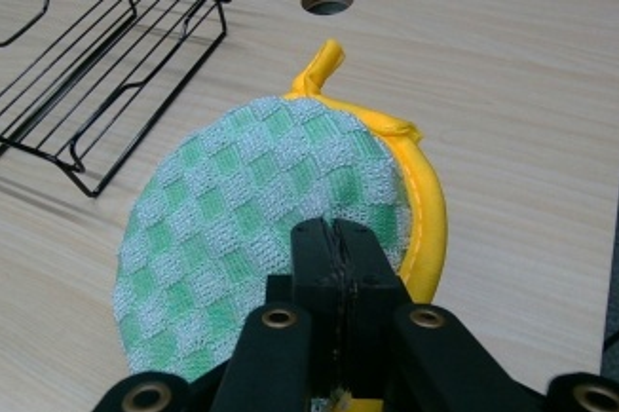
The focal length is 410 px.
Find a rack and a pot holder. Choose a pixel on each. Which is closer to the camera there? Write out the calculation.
Rack: at (78, 103), depth ≈ 35.0 cm
Pot holder: at (304, 156), depth ≈ 12.9 cm
Depths: 12.9 < 35.0
Answer: pot holder
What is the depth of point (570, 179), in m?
0.256
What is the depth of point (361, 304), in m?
0.076
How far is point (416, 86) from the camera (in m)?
0.313
